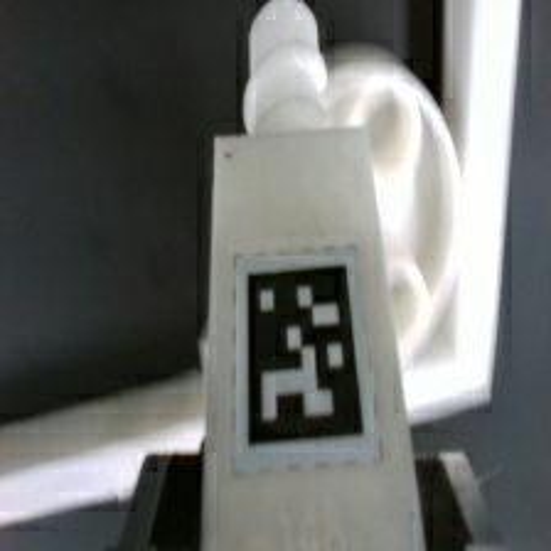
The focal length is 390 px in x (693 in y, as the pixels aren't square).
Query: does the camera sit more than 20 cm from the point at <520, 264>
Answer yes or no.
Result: Yes
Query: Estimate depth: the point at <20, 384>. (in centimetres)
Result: Around 24.9 cm
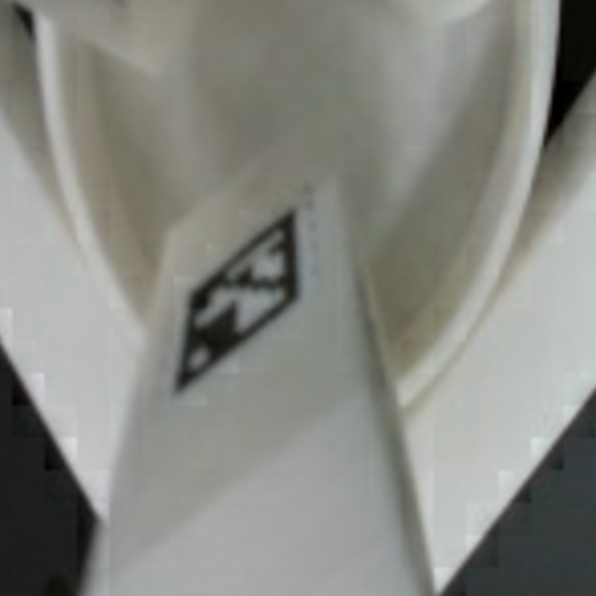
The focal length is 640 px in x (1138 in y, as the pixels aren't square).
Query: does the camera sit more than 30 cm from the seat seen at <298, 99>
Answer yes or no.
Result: No
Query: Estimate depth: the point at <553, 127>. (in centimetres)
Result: Around 14.8 cm
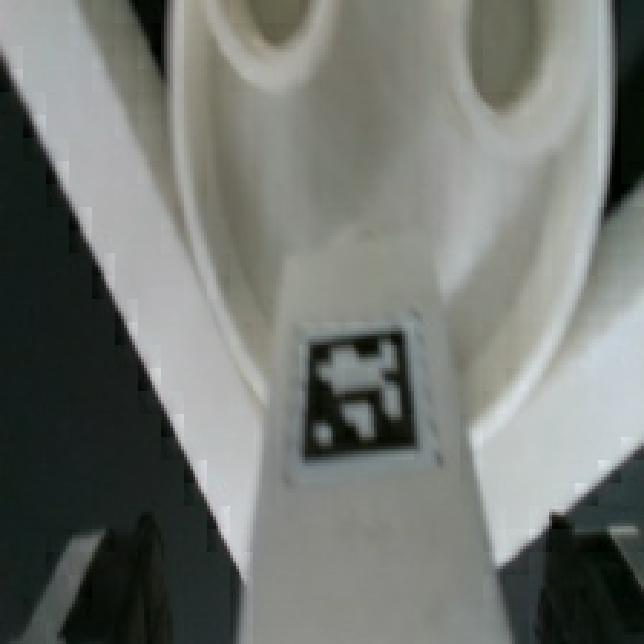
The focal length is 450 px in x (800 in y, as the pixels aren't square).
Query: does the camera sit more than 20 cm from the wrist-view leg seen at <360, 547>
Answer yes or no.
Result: No
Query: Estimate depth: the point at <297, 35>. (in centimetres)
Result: Around 12.1 cm
